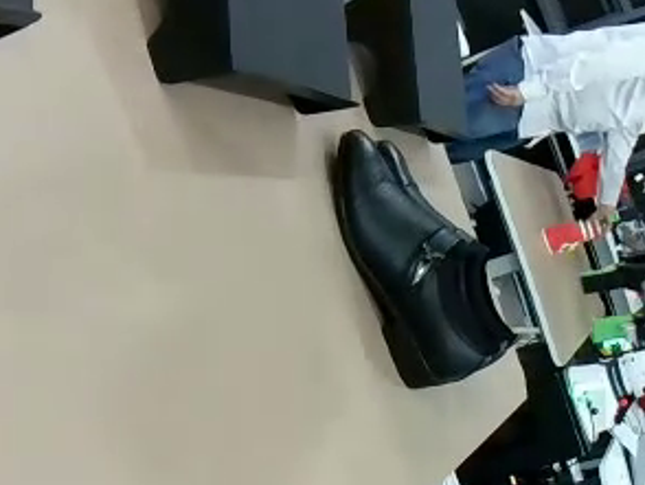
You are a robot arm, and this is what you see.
Estimate the camera's range to the surface at 66,393. (in inches) 15.6
How far does the surface at 207,244 lie from the point of view of this shot, in inches? 22.2
Say the depth of the surface at 246,323. (in inches) 22.3
Give the depth of the surface at 178,424 relative to the camera. (in inches) 18.3
I'd like to know which is nearer the camera: the surface at 36,99 or the surface at 477,483. surface at 36,99
If I'm looking through this camera, how far away is the surface at 527,422, in inches? 79.6
